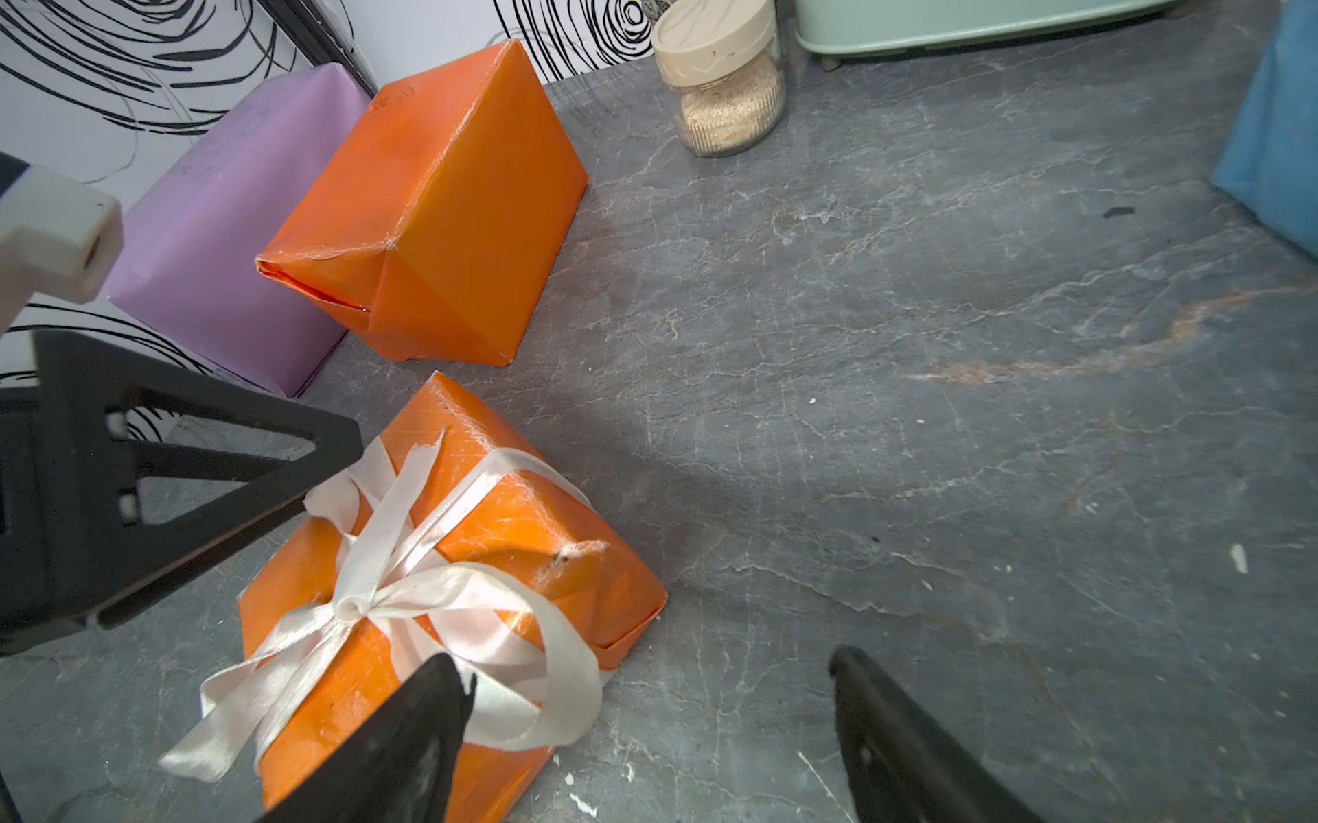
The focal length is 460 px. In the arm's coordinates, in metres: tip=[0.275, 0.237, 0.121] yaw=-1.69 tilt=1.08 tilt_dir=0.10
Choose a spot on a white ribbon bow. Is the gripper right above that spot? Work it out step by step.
White ribbon bow: pixel (399, 592)
Spot straight below the gripper: (754, 699)
Gap right in the image ~ -0.100 m
Gap up in the image ~ 0.027 m
Image right, in the arm's axes = (cos(yaw), sin(yaw)) = (cos(-1.69), sin(-1.69)) = (-0.119, -0.993)
Image up, in the arm's axes = (-sin(yaw), cos(yaw)) = (0.993, -0.119)
Move = gap right * image right + gap up * image up = -0.100 * (-0.119, -0.993) + 0.027 * (0.993, -0.119) = (0.039, 0.096) m
Target = tip + move = (0.275, 0.237) + (0.039, 0.096) = (0.314, 0.333) m
Distance to move = sqrt(0.039**2 + 0.096**2) = 0.104 m
Lined up (within 0.02 m)? 0.104 >= 0.02, so no
